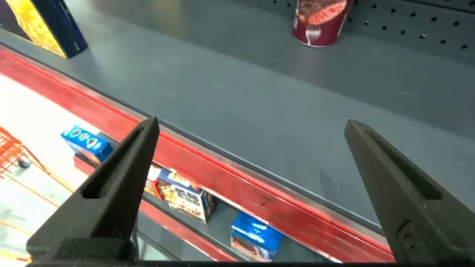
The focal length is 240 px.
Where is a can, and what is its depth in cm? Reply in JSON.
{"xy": [320, 14], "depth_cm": 34.3}
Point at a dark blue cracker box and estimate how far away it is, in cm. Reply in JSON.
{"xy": [256, 238], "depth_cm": 47.0}
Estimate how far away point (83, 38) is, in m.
0.35
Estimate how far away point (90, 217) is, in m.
0.07
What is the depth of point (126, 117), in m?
0.31
